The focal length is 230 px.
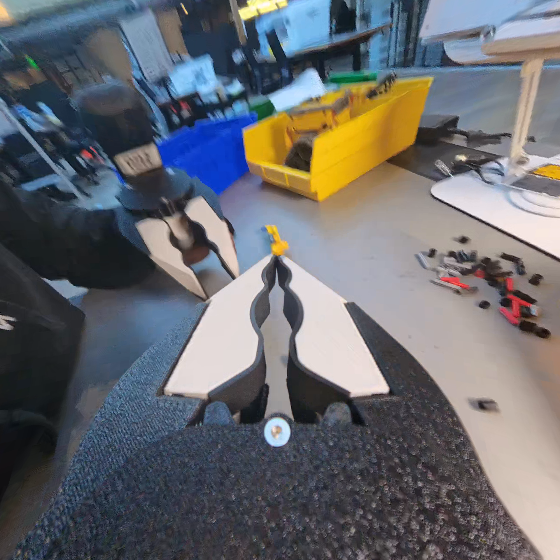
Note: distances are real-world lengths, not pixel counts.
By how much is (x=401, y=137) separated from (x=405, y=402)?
20.59 inches

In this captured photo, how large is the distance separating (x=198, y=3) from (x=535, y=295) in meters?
7.332

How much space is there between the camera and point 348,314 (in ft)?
0.294

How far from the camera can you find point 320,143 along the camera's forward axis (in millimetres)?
334

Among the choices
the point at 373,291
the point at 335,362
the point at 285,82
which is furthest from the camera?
the point at 285,82

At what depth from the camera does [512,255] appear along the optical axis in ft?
0.773

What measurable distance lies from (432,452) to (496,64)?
445.9 centimetres

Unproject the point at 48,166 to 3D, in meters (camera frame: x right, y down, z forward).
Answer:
(-2.537, -1.242, 2.575)

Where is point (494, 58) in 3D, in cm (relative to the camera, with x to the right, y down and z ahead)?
(21.7, -22.4, 23.8)

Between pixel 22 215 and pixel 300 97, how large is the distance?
62.6cm

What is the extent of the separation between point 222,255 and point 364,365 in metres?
0.169

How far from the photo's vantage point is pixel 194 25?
488.2cm

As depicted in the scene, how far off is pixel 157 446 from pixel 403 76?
5445 mm

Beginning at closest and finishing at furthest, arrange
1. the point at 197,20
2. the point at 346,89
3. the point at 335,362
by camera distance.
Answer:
the point at 335,362, the point at 346,89, the point at 197,20

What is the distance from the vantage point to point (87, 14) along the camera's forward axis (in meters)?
4.390

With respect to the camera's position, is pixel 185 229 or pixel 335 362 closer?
pixel 335 362

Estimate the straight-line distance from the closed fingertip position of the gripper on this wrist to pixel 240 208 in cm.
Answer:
34.1

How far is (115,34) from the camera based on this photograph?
4.789 meters

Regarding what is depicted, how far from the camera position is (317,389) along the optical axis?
0.069 meters

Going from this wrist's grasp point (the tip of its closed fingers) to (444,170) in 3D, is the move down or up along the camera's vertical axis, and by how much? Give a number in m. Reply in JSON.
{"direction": "up", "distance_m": 0.159}

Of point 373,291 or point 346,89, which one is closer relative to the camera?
point 373,291

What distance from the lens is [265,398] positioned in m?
0.200

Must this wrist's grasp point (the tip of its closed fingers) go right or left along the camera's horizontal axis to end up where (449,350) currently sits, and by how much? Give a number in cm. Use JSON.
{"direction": "right", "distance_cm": 14.0}

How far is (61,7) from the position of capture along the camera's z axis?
4.116 m

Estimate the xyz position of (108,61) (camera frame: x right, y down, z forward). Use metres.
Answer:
(-3.171, -4.046, 4.355)

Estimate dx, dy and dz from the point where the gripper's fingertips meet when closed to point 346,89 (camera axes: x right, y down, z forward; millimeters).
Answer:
(124, -343, 290)

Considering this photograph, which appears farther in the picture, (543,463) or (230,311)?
(543,463)
